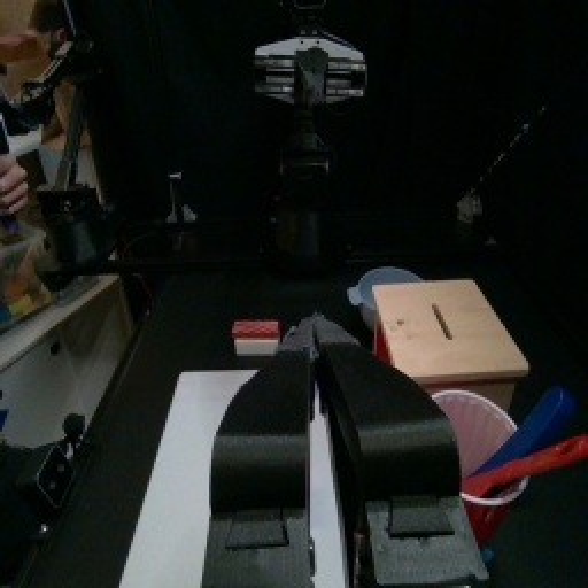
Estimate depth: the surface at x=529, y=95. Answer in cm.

Approximately 71.6 centimetres.

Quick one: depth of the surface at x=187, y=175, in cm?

Around 93.9 centimetres.

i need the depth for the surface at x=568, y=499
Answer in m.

The surface at x=568, y=499 sits about 0.409 metres away.

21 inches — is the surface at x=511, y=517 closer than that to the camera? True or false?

true

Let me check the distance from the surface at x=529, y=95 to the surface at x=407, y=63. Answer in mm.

Just about 267 millimetres.

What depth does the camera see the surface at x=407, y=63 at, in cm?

I'd say 84.6 centimetres.

